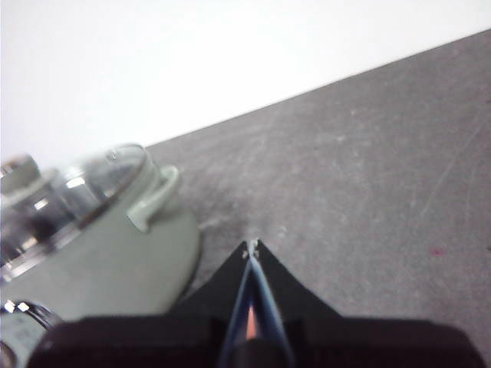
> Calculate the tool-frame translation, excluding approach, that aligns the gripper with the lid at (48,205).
left: 21.2 cm, down: 8.1 cm
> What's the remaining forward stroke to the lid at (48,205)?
21.6 cm
